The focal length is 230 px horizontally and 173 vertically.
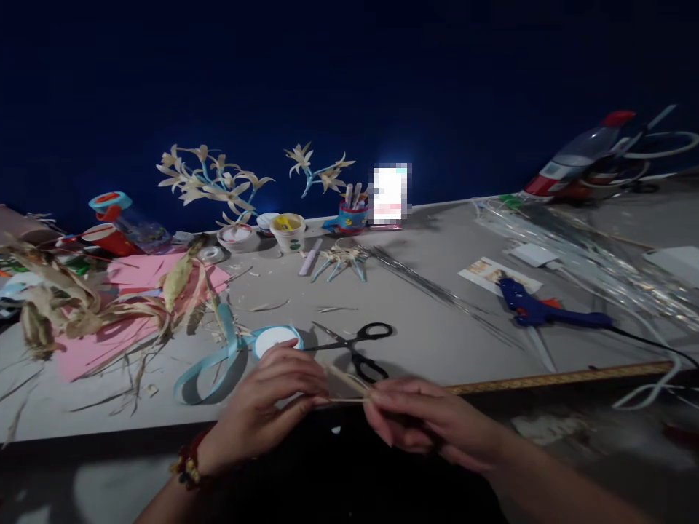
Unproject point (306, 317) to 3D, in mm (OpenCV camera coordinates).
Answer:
(-75, 127, 389)

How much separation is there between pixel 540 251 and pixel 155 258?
811 mm

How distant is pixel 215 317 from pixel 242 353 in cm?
10.0

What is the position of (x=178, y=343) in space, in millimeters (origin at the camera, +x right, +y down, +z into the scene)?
(-286, 186, 334)

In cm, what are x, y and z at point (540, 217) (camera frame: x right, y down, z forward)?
(40.5, -13.1, 60.7)

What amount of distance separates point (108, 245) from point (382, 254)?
2.094 feet

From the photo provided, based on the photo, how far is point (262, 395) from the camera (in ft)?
0.63

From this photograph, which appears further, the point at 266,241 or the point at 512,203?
the point at 512,203

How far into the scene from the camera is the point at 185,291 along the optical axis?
39.8cm

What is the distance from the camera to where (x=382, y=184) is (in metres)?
0.56

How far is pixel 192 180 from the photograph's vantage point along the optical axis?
256mm

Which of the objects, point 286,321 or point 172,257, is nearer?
point 286,321

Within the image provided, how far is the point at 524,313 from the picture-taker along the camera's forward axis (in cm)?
42.4

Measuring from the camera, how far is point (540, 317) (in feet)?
1.33

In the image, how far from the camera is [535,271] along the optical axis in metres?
0.50

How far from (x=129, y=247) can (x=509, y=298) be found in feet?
2.59

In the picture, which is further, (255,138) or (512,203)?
(512,203)

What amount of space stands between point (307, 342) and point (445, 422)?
21.1 centimetres

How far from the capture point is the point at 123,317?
0.34 meters

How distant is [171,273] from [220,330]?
0.631 ft

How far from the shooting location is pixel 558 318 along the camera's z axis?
0.43 metres
